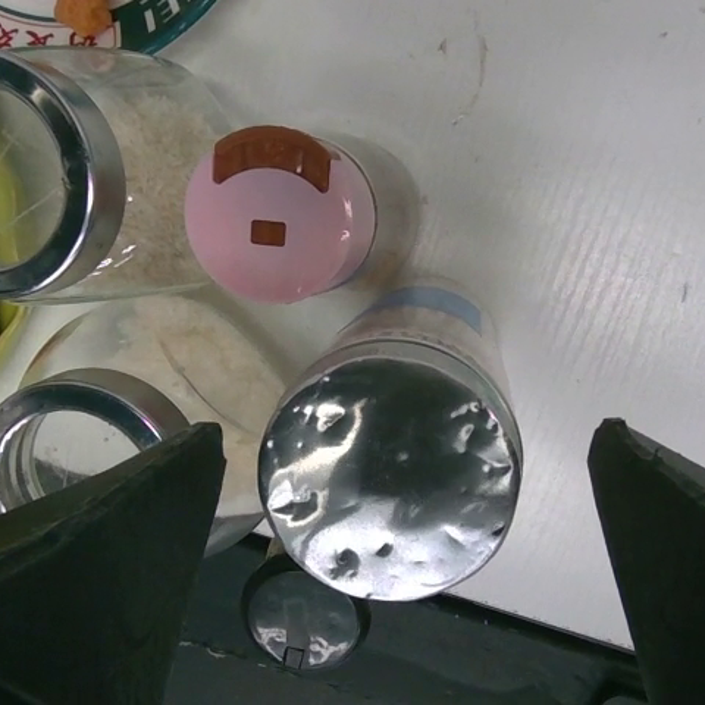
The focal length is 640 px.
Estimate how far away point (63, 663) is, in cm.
8.1
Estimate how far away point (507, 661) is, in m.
0.313
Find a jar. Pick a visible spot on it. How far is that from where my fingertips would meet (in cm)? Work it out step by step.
Where the fingertips would meet: at (406, 434), depth ~ 14.9 cm
Jar: at (391, 448), depth ~ 13.2 cm
Ahead = object depth - fingertip depth = 13.2 - 14.9 = -1.7 cm
Right of the fingertips ~ -0.3 cm
Down from the fingertips ~ 0.1 cm
Total distance = sqrt(ahead**2 + right**2 + down**2) = sqrt((-1.7)**2 + (-0.3)**2 + 0.1**2) = 1.7 cm
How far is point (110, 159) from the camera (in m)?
0.176
